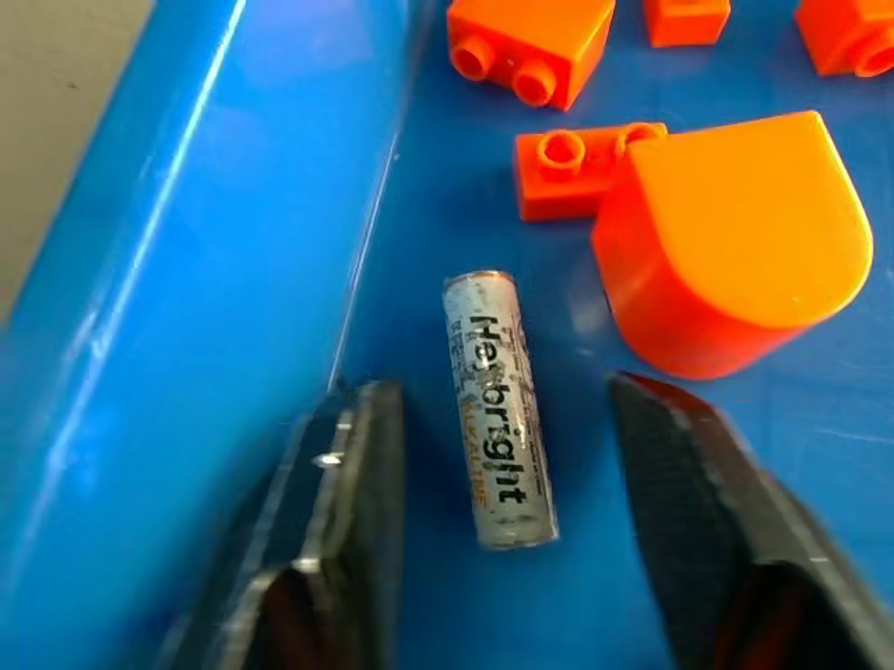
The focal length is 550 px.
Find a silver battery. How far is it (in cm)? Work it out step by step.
Pixel: (499, 408)
Opposite edges: (473, 272), (519, 547)
Size in pixels = √((519 − 473)² + (547 − 272)²) = 279 px
Physical size ≈ 4.6 cm
Distance = focal length × physical size / size in pixels = 550 × 4.6 / 279 = 9.1 cm
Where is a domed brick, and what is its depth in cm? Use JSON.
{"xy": [736, 239], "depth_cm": 7.8}
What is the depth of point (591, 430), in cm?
10.0
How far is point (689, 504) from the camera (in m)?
0.07
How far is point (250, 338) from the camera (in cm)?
7.2
